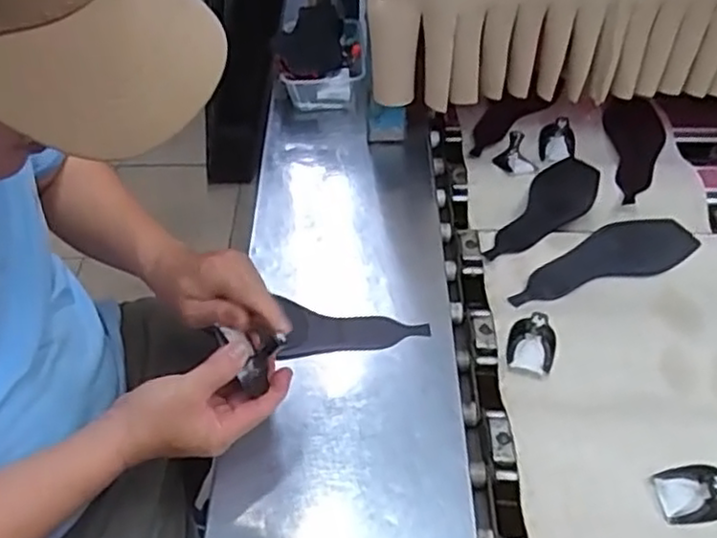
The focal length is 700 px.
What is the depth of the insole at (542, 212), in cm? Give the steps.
Edges: (483, 253), (599, 181)
Actual span ≈ 17.5 cm
Span in the image = √((599 - 483)² + (253 - 181)²) = 137 px
Distance = focal length · actual span / span in the image = 700 · 17.5 / 137 = 89.4 cm
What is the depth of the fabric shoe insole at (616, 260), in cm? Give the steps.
Edges: (509, 297), (694, 251)
Actual span ≈ 23.0 cm
Span in the image = √((694 - 509)² + (297 - 251)²) = 191 px
Distance = focal length · actual span / span in the image = 700 · 23.0 / 191 = 84.3 cm
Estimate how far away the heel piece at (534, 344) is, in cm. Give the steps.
Edges: (539, 312), (539, 376)
Actual span ≈ 6.9 cm
Span in the image = 376 - 312 = 64 px
Distance = focal length · actual span / span in the image = 700 · 6.9 / 64 = 75.5 cm
